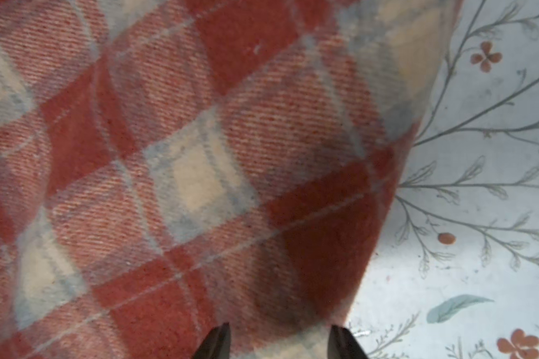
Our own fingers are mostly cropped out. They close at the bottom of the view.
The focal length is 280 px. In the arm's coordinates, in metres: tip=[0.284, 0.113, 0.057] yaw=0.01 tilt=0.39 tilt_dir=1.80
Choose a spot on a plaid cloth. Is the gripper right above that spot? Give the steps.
Plaid cloth: pixel (161, 106)
Where the gripper would land: (296, 277)
Error right in the image ≈ -0.057 m
Error up in the image ≈ 0.080 m
Image right, in the arm's axes = (cos(yaw), sin(yaw)) = (cos(0.01), sin(0.01)) = (1.000, 0.010)
Image up, in the arm's axes = (-sin(yaw), cos(yaw)) = (-0.010, 1.000)
Move = error right × image right + error up × image up = -0.057 × (1.000, 0.010) + 0.080 × (-0.010, 1.000) = (-0.058, 0.079) m
New position = tip + move = (0.284, 0.113) + (-0.058, 0.079) = (0.226, 0.192) m
Length of the move = √((-0.058)² + 0.079²) = 0.098 m
Lined up (within 0.02 m)? 0.098 ≥ 0.02, so no
